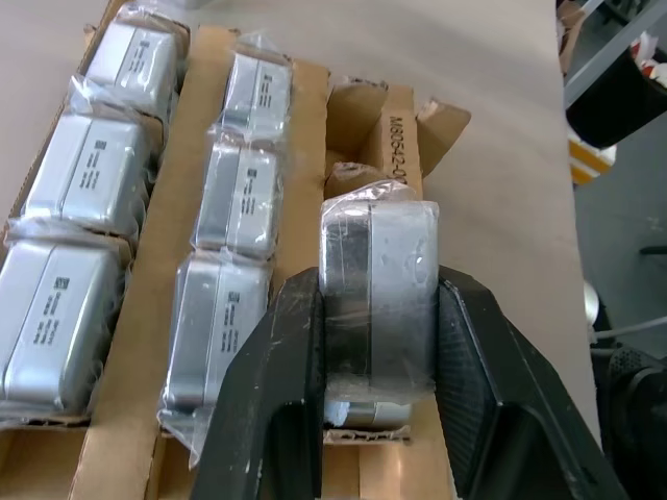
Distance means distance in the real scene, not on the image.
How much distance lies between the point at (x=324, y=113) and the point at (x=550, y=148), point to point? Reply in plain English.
That's roughly 18.4 cm.
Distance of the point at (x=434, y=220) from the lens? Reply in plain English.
Roughly 8.1 cm.
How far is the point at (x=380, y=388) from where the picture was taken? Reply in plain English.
About 8.3 cm from the camera.
